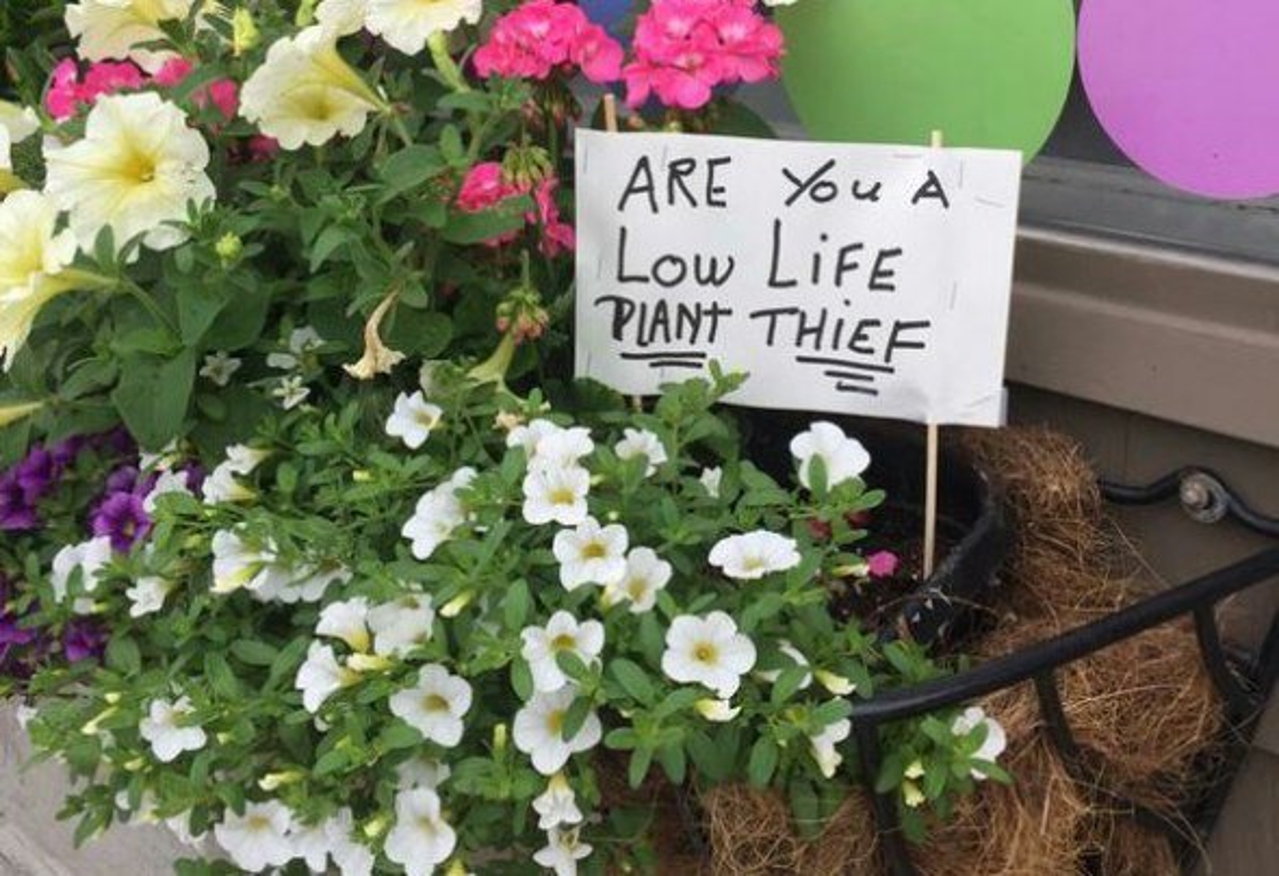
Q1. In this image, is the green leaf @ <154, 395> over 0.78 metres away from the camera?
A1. yep

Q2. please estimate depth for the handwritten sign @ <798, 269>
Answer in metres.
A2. 1.183 metres

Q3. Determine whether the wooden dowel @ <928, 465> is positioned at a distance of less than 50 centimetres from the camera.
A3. nope

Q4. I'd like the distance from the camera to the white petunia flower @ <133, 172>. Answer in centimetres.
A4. 118.0 centimetres

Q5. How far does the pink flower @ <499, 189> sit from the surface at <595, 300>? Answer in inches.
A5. 3.3 inches

